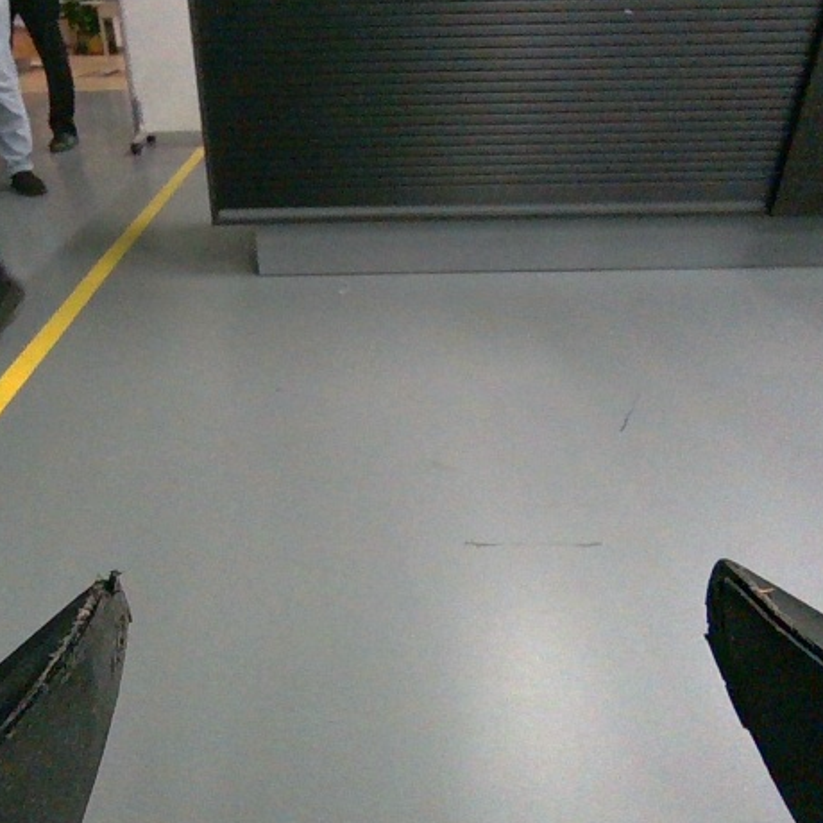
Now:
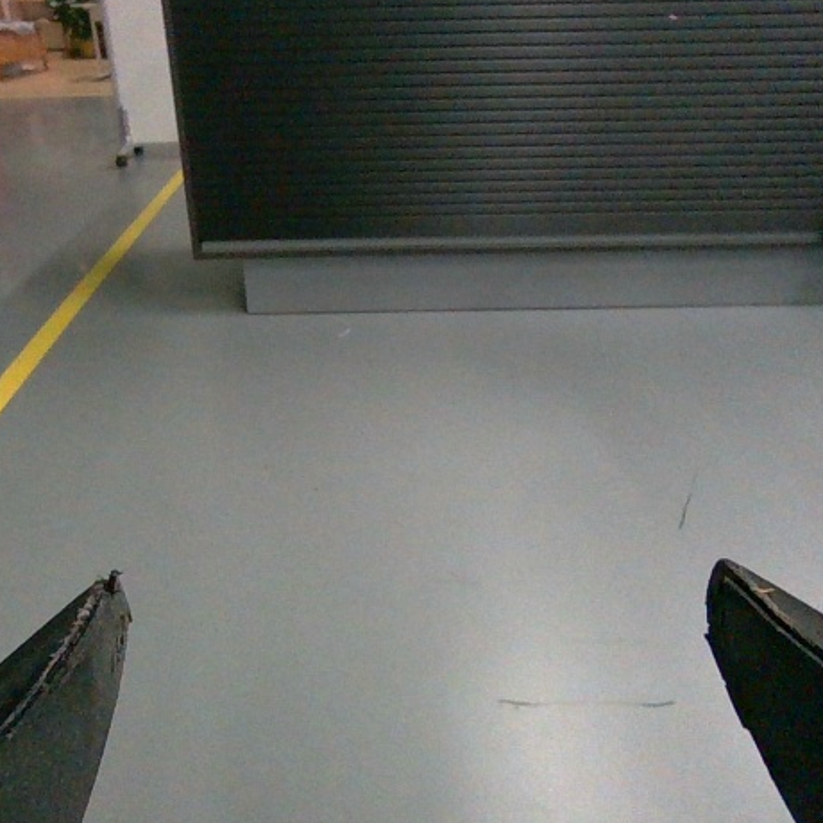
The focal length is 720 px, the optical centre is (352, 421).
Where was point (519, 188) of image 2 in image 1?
[500, 162]
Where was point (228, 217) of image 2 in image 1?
[243, 187]
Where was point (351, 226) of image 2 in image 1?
[352, 195]
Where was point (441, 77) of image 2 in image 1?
[430, 64]
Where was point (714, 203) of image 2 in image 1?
[671, 175]
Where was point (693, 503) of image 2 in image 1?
[640, 417]
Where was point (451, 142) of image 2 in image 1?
[440, 120]
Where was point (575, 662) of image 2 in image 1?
[533, 524]
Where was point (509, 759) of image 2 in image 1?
[477, 585]
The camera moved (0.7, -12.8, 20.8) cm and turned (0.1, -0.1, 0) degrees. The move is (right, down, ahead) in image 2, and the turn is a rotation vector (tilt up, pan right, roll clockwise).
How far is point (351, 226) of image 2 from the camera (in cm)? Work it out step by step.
Same point in image 1: (352, 195)
Lens distortion: small
With the camera's turn undone = (352, 195) rotated by (-0.1, 0.1, 0) degrees = (353, 196)
Disparity in y = 196 - 226 = -30 px
Pixels from centre = 196 - 421 = -225 px
Depth = (focal length * move down - pixels from centre * move ahead) / disparity = (720 * (-12.8) - (-225) * 20.8) / (-30) = (-9216 - (-4680)) / (-30) = -4536 / (-30) = 151.2 cm
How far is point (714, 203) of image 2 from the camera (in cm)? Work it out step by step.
Same point in image 1: (671, 175)
Lens distortion: small
With the camera's turn undone = (671, 175) rotated by (-0.1, 0.1, 0) degrees = (672, 176)
Disparity in x = 672 - 714 = -42 px
Pixels from centre = 672 - 352 = 320 px
Depth = (focal length * move right - pixels from centre * move ahead) / disparity = (720 * 0.7 - 320 * 20.8) / (-42) = (504 - 6656) / (-42) = -6152 / (-42) = 146.5 cm
